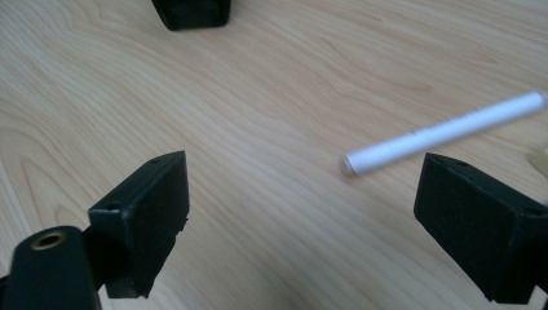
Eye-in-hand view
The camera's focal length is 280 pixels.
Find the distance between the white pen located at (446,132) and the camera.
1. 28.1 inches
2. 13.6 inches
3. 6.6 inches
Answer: 3
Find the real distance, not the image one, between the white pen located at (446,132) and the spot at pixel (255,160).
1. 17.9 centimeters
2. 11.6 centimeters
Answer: 2
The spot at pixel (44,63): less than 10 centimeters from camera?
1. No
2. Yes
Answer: 1
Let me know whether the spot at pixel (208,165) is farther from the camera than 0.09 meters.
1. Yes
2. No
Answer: 1
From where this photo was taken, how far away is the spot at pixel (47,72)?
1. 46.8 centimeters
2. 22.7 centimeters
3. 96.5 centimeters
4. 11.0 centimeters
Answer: 2
